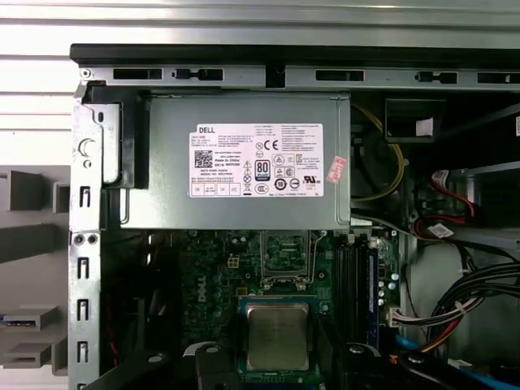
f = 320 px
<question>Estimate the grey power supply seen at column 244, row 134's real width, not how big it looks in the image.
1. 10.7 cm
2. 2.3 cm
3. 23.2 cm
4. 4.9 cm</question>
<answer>1.</answer>
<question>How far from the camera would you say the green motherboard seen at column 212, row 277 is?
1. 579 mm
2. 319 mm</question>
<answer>2.</answer>
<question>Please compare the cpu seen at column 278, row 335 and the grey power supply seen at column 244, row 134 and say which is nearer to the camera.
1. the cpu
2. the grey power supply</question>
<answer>1.</answer>
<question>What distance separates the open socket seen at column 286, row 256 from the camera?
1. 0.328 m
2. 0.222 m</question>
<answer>1.</answer>
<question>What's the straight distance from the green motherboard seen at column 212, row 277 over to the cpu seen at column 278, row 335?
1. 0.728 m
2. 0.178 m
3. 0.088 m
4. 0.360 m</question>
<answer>2.</answer>
